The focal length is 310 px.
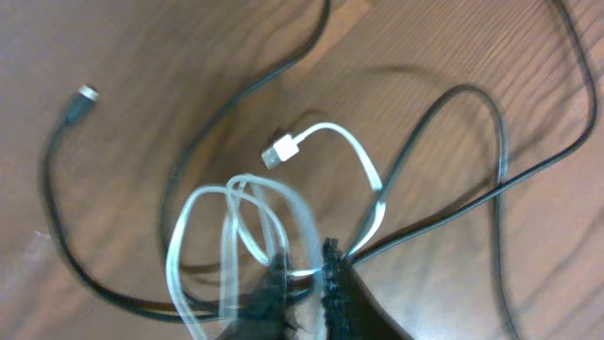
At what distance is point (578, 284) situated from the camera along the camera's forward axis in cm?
21.3

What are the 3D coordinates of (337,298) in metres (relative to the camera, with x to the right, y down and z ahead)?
(0.009, 0.030, 0.070)

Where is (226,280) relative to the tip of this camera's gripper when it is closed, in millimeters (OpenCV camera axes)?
(-49, 42, 114)

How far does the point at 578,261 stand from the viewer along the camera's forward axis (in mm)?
216

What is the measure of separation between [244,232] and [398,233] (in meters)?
0.109

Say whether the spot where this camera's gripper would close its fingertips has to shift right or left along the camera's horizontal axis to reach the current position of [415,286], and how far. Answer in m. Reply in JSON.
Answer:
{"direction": "right", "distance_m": 0.081}

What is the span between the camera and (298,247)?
0.700ft

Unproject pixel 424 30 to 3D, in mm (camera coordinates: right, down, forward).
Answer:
(101, -112, 247)

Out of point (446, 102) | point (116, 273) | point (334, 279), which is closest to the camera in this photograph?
point (334, 279)

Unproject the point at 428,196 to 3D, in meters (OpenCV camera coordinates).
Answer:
(0.094, 0.021, 0.222)

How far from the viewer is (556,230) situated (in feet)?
0.722

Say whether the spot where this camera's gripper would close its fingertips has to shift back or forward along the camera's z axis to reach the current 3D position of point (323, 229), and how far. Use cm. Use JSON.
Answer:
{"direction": "forward", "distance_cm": 12.1}

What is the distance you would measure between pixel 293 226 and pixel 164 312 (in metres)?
0.103

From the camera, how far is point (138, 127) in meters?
0.228

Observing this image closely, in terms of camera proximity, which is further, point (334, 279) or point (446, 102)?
point (446, 102)

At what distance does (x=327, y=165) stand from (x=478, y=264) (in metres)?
0.127

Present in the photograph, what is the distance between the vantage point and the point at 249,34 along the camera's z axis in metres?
0.243

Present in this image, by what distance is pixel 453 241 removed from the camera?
21.7 centimetres

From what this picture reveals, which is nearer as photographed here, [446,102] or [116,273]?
[116,273]

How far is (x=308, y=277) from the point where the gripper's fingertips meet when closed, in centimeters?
12.2

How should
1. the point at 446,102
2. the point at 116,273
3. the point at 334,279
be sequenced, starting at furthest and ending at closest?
the point at 446,102, the point at 116,273, the point at 334,279

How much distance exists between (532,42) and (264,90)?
22.1cm

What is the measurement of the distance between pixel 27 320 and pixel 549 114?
40.3cm

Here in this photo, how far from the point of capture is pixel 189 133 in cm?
22.7

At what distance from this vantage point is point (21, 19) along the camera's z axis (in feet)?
0.797

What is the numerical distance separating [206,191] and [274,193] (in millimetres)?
49

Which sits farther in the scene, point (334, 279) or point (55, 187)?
point (55, 187)
